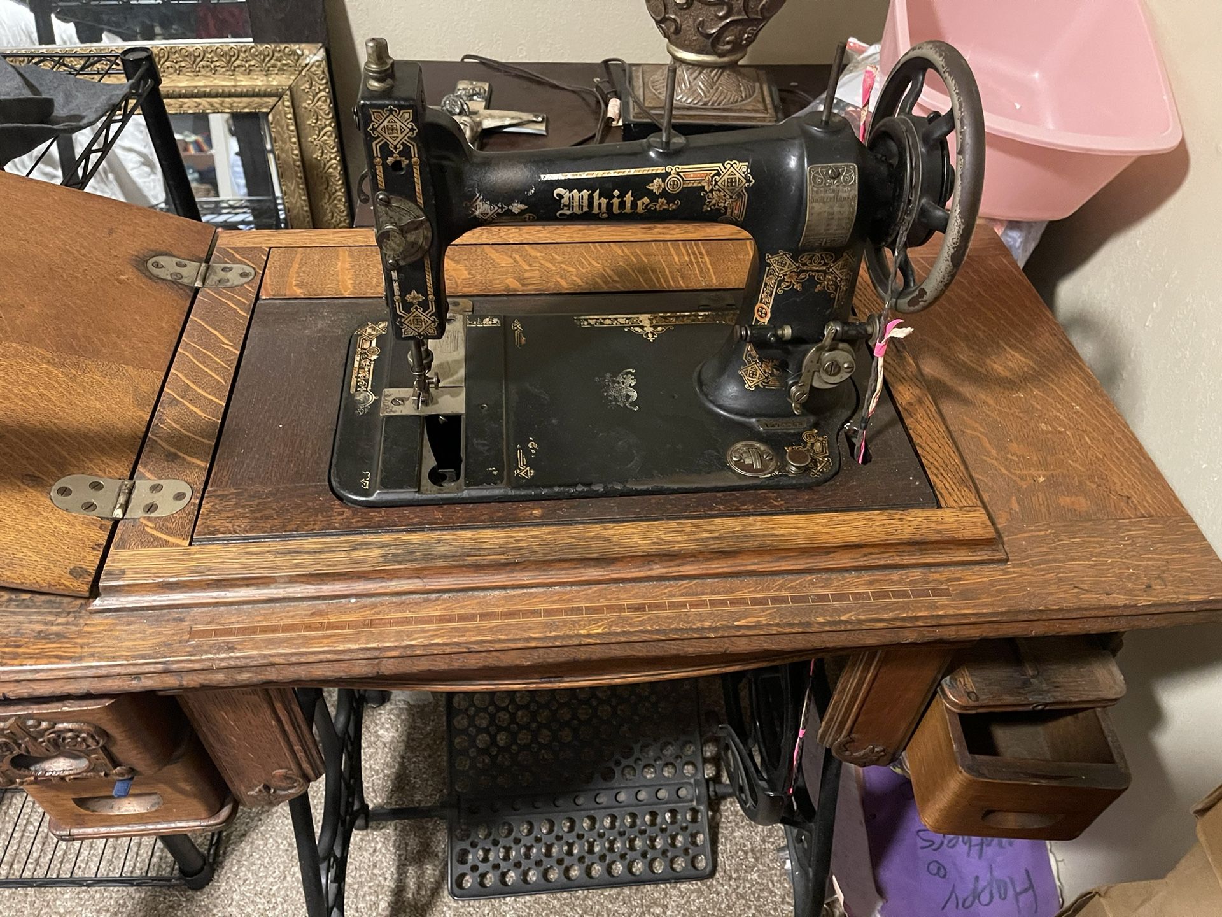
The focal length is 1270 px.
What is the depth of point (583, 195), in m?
0.832
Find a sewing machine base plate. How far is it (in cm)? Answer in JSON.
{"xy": [559, 414], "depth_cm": 90.9}
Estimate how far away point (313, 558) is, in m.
0.814
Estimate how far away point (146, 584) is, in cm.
79.7
